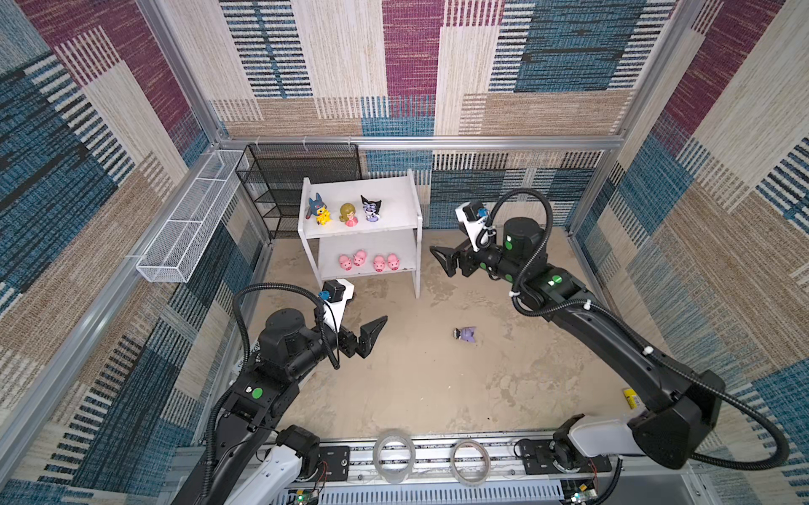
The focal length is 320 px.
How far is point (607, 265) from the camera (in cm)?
107.6
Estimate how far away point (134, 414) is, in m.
0.66
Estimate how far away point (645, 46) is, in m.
0.80
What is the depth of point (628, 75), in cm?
84.5
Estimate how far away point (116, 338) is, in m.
0.63
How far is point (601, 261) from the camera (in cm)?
110.1
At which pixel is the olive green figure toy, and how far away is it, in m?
(347, 209), 0.753 m
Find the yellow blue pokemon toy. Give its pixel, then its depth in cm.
(317, 208), 74.9 cm
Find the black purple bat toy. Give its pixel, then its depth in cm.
(371, 208), 74.9 cm
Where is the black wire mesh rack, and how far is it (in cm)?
(274, 174), 106.4 cm
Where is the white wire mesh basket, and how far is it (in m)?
(172, 254), 0.717 m
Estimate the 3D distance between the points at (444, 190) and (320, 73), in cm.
52.7
